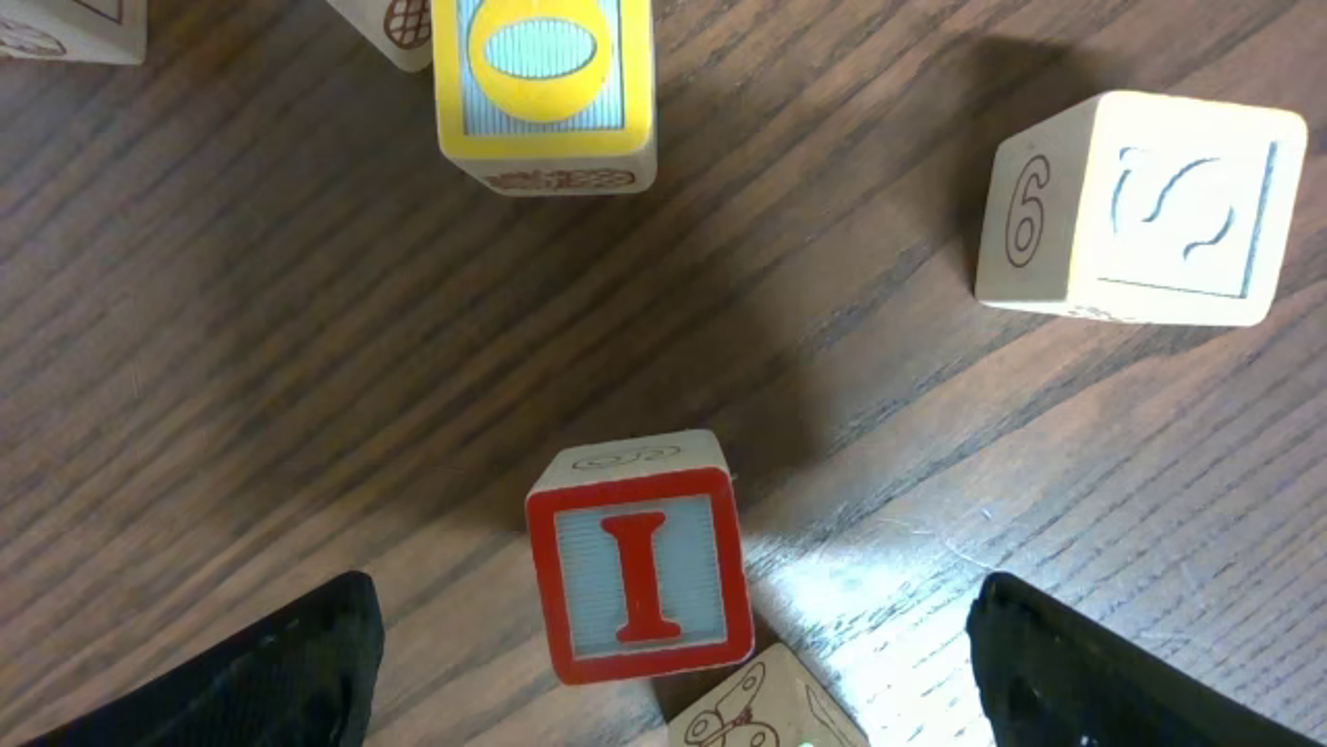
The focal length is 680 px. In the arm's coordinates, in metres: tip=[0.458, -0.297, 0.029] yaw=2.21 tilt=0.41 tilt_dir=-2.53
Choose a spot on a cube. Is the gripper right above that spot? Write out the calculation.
Cube: at (542, 61)
Going straight down, the gripper lands at: (661, 610)
Gap right in the image ≈ -0.017 m
Gap up in the image ≈ 0.076 m
Image right, in the arm's axes = (cos(yaw), sin(yaw)) = (cos(2.21), sin(2.21)) = (-0.597, 0.803)
Image up, in the arm's axes = (-sin(yaw), cos(yaw)) = (-0.803, -0.597)
Move = gap right × image right + gap up × image up = -0.017 × (-0.597, 0.803) + 0.076 × (-0.803, -0.597) = (-0.051, -0.059) m
Goal = tip + move = (0.458, -0.297) + (-0.051, -0.059) = (0.407, -0.356) m
Length of the move = √((-0.051)² + (-0.059)²) = 0.078 m
Lined up (within 0.02 m)? 0.078 ≥ 0.02, so no
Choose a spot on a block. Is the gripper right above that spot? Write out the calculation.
Block: at (1141, 204)
Going straight down, the gripper lands at: (661, 610)
Gap right in the image ≈ 0.066 m
Gap up in the image ≈ 0.058 m
Image right, in the arm's axes = (cos(yaw), sin(yaw)) = (cos(2.21), sin(2.21)) = (-0.597, 0.803)
Image up, in the arm's axes = (-sin(yaw), cos(yaw)) = (-0.803, -0.597)
Move = gap right × image right + gap up × image up = 0.066 × (-0.597, 0.803) + 0.058 × (-0.803, -0.597) = (-0.086, 0.018) m
Goal = tip + move = (0.458, -0.297) + (-0.086, 0.018) = (0.372, -0.279) m
Length of the move = √((-0.086)² + 0.018²) = 0.088 m
Lined up (within 0.02 m)? 0.088 ≥ 0.02, so no
